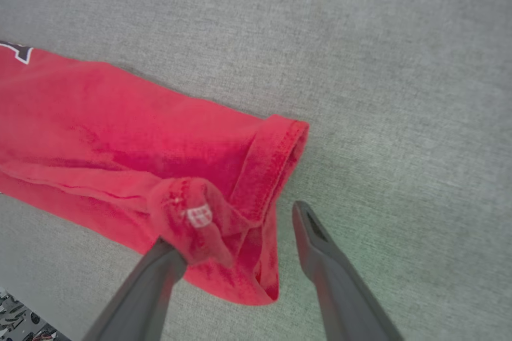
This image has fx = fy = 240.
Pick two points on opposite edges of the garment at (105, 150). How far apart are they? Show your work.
Real span: about 10.3 cm
Endpoints: (83, 225), (129, 73)
Span in pixels = sqrt((129 - 83)^2 + (225 - 73)^2) = 159 px
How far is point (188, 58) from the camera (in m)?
0.15
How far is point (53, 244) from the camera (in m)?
0.18
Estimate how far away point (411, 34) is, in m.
0.12
